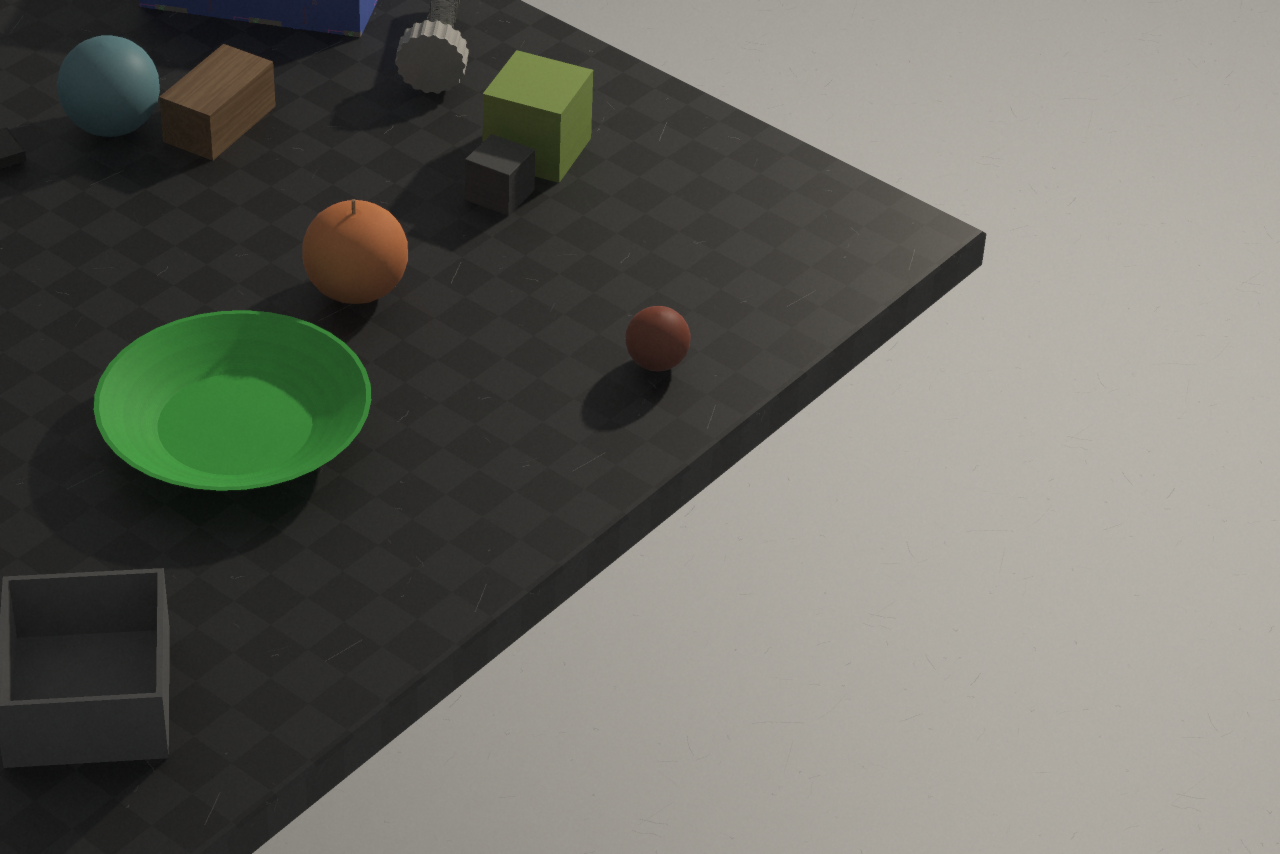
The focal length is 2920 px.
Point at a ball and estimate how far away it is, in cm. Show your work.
Location: (657, 338)
Endpoints: (625, 338), (689, 338)
Apparent size = 689 − 625 = 64 px
Real size ≈ 3.9 cm
Distance = focal length × real size ÷ apparent size = 2920 × 3.9 ÷ 64 = 177.9 cm
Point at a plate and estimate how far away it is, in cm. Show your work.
Location: (232, 400)
Endpoints: (94, 405), (370, 394)
Apparent size = √((370 − 94)² + (405 − 394)²) = 276 px
Real size ≈ 16.1 cm
Distance = focal length × real size ÷ apparent size = 2920 × 16.1 ÷ 276 = 170.3 cm
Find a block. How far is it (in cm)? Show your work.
Location: (217, 101)
Endpoints: (169, 143), (266, 60)
Apparent size = √((266 − 169)² + (143 − 60)²) = 128 px
Real size ≈ 8.6 cm
Distance = focal length × real size ÷ apparent size = 2920 × 8.6 ÷ 128 = 196.2 cm
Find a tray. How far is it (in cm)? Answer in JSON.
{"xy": [84, 668], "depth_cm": 157.9}
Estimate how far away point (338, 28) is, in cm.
204.5
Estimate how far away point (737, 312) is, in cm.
183.4
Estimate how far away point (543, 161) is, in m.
1.923
